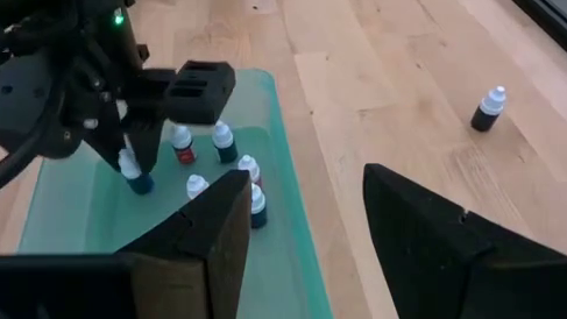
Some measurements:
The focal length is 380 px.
Would the centre of the photo get closer to the white cap at (193, 179) if the white cap at (193, 179) were nudged slightly leftward?
no
If the robot pushed the white cap at (193, 179) sideways toward the bottle at (491, 106), would it push to the right or left, as seen by the camera?
right
